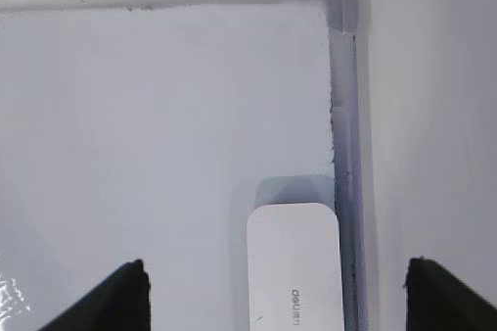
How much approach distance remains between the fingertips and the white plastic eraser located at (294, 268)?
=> About 7.2 in along the axis.
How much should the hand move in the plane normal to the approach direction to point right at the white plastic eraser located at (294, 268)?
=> Move the gripper 0.6 in right and 4.6 in down.
